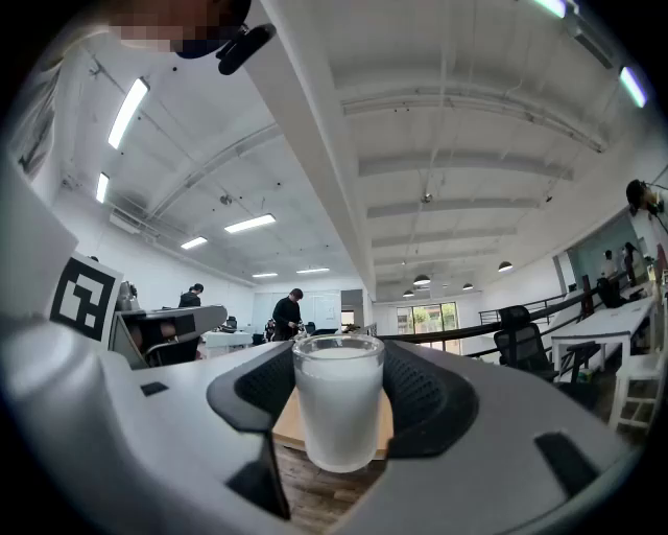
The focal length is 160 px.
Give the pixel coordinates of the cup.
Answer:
[337, 406]

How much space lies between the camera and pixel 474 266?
6747 millimetres

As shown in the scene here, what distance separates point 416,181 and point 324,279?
5037 millimetres

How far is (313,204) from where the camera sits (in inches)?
141.98

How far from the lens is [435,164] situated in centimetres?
228.3

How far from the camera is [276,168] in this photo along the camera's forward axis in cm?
258.5

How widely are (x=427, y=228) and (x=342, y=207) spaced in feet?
14.123

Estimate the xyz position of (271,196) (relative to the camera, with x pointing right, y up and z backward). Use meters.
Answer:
(-1.489, 1.562, -3.282)

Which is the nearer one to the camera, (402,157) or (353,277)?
(402,157)

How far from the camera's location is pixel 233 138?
68.09 inches

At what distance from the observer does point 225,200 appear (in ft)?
6.939

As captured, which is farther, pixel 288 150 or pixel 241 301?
pixel 241 301

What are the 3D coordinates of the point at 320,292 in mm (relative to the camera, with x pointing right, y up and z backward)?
(-695, -1131, -6634)

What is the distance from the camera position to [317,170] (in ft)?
3.378

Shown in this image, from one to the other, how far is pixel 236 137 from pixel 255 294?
22.044 ft

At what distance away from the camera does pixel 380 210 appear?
391.1cm

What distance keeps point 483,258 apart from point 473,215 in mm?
3874

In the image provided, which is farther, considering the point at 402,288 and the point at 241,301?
the point at 402,288
